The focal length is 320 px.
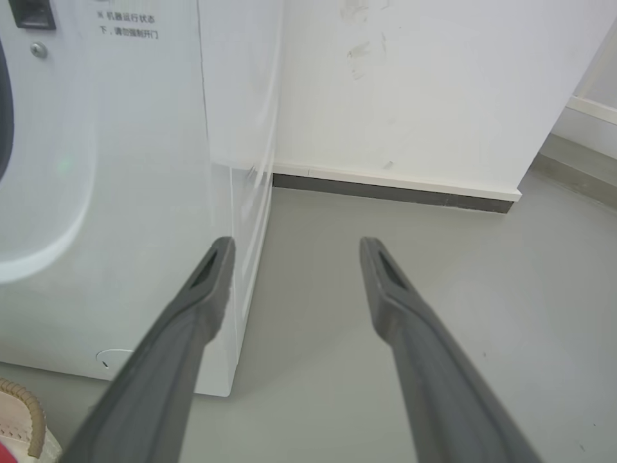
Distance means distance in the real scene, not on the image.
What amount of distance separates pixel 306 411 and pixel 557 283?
2.170 ft

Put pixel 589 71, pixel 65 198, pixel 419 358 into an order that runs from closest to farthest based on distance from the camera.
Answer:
pixel 419 358, pixel 65 198, pixel 589 71

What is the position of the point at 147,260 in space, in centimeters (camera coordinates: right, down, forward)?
(-13.6, 2.5, 26.1)

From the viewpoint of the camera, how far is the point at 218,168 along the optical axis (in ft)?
0.728

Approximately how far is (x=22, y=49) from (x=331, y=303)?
1.863ft

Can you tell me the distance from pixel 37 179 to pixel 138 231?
0.092 meters

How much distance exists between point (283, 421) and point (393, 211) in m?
0.604

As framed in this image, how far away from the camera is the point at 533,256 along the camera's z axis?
81.2 centimetres

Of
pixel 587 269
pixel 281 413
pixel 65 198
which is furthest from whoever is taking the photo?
pixel 587 269

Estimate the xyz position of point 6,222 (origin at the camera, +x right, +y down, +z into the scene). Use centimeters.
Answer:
(-27.5, -0.8, 26.7)

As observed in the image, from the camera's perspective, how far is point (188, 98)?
0.172 metres

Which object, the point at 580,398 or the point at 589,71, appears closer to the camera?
the point at 580,398

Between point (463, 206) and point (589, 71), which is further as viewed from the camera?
point (589, 71)

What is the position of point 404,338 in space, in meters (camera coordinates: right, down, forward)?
(0.024, 0.026, 0.080)

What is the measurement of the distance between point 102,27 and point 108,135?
61mm

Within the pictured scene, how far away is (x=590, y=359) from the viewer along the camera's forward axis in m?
0.608

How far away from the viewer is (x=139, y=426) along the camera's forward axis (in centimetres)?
5.5

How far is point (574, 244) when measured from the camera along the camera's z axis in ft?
2.849

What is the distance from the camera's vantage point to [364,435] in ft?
1.511

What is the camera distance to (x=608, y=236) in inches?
36.01

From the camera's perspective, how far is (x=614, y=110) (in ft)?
3.673

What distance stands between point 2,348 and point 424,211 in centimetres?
92.0

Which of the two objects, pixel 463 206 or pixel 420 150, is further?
pixel 463 206
